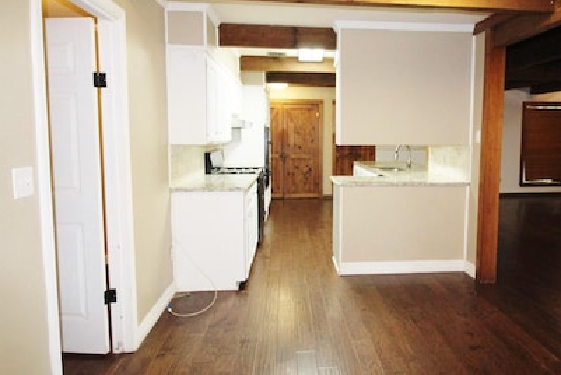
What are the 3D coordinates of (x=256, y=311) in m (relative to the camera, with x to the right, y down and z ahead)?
(-0.16, 0.97, 3.13)

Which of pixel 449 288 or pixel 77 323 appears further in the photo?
pixel 449 288

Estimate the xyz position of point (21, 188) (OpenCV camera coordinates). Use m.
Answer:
(-0.96, 0.00, 1.63)

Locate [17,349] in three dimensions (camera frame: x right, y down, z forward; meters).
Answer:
(-0.96, 0.60, 1.63)

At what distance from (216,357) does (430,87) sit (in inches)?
118

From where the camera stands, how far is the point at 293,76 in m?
6.80

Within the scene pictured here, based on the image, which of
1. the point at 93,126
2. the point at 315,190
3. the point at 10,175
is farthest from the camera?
the point at 315,190

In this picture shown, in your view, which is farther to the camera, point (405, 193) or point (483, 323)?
point (405, 193)

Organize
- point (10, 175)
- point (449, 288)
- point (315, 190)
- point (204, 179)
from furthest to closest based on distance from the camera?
point (315, 190)
point (204, 179)
point (449, 288)
point (10, 175)

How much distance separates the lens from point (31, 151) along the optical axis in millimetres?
1682

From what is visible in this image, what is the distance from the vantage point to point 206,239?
352 centimetres

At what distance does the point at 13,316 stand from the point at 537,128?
29.8ft

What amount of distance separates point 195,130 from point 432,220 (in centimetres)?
242

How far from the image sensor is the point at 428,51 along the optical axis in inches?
140

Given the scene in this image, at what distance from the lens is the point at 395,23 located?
138 inches

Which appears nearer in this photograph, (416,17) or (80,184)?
(80,184)

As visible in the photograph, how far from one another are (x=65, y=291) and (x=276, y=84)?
504 cm

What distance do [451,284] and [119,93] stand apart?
122 inches

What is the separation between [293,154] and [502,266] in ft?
17.3

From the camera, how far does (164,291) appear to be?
10.8 ft

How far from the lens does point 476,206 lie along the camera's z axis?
11.4ft

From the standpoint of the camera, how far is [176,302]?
3.38 metres

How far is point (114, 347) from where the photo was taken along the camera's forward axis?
267 centimetres
